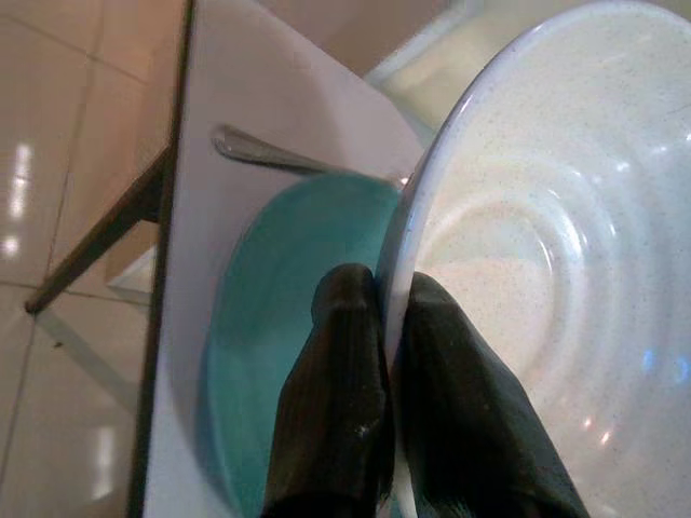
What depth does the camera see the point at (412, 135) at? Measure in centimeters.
Roughly 40.1 centimeters.
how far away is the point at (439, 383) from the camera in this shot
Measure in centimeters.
6.2 centimeters from the camera.
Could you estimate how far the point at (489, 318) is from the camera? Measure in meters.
Maybe 0.146 meters.
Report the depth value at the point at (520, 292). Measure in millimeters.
Approximately 152 millimeters.
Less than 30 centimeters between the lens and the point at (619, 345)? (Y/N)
Y
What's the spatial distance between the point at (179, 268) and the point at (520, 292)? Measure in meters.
About 0.143 meters.
